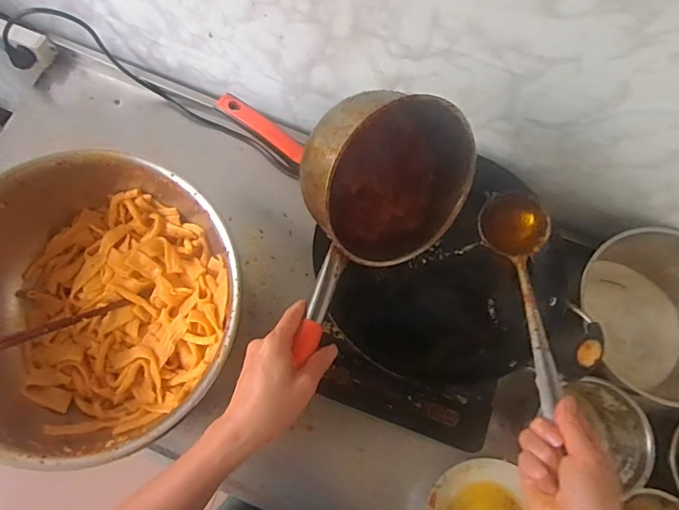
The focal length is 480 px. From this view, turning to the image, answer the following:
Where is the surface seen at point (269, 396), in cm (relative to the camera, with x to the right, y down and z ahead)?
(-5.8, 11.5, 38.7)

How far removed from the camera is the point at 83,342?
2.185 ft

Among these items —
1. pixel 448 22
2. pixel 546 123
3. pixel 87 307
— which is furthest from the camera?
pixel 87 307

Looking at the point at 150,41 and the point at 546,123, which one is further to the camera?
the point at 150,41

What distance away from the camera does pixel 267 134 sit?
62.8cm

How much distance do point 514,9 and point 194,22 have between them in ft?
1.357

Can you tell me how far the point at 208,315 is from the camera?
644mm

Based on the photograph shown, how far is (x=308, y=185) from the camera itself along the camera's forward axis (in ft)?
1.553

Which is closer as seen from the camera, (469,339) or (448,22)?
(448,22)

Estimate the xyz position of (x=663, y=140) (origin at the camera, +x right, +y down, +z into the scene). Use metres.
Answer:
(0.355, -0.126, 0.562)

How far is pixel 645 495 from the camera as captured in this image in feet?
2.160

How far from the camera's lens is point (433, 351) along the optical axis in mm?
653

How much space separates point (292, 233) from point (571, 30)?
0.467m

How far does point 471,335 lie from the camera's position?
0.648m

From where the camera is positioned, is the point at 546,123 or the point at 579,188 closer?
the point at 546,123

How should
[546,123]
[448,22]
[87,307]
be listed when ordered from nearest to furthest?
[448,22] < [546,123] < [87,307]

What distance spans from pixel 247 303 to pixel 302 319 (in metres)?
0.334

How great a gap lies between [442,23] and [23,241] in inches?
24.42

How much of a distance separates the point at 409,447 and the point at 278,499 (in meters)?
0.206

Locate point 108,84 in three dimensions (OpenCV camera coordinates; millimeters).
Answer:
(-405, -299, 806)

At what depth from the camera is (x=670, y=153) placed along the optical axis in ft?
1.894

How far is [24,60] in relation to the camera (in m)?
0.768

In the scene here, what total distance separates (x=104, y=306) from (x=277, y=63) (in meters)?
0.424
